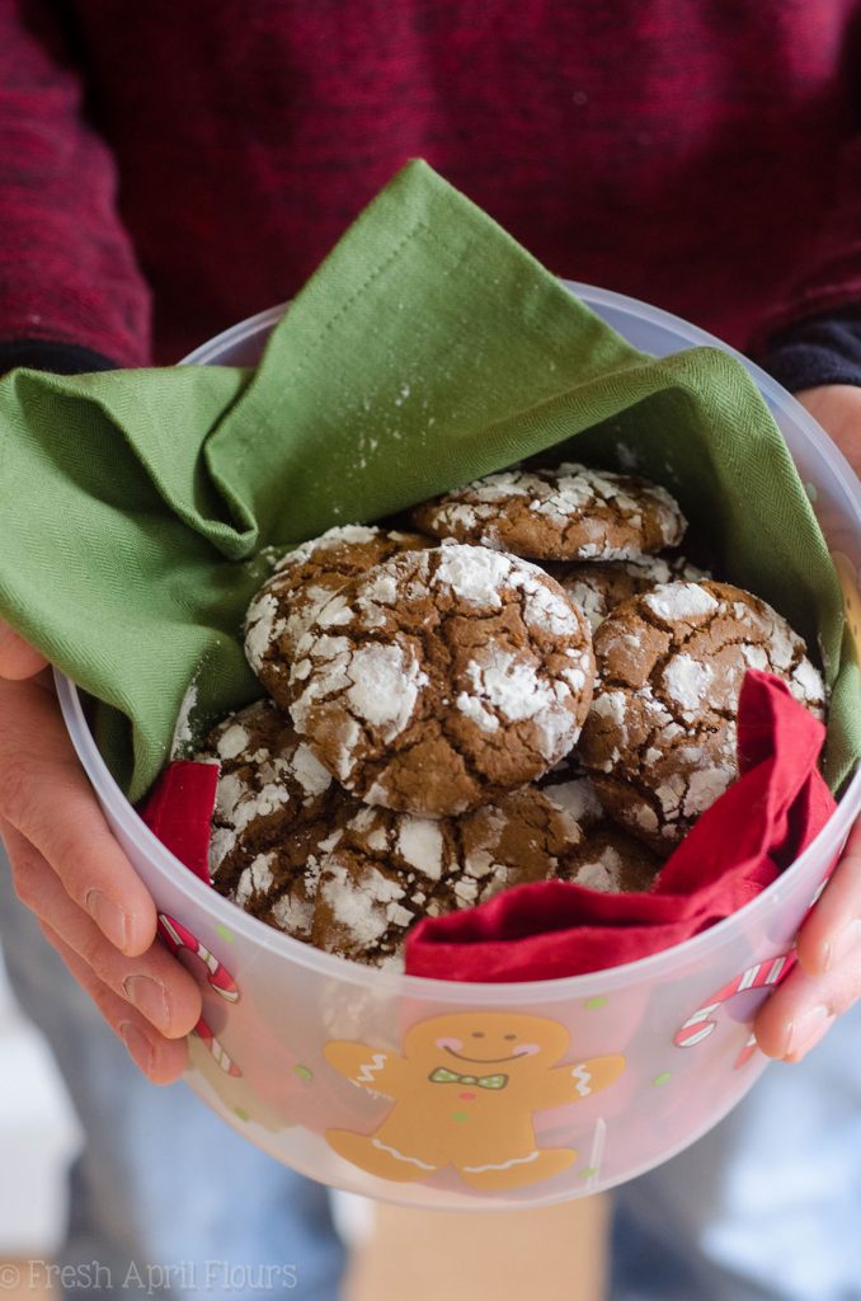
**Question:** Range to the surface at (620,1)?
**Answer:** 23.1 inches

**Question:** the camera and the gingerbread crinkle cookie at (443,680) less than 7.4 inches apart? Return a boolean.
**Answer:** false

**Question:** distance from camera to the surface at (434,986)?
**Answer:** 16.0 inches

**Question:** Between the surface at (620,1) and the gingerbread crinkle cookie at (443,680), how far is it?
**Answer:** 10.3 inches

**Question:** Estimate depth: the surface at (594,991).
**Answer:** 16.1 inches

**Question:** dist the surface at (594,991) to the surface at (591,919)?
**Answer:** 0.7 inches

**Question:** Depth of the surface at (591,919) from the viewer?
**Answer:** 15.9 inches

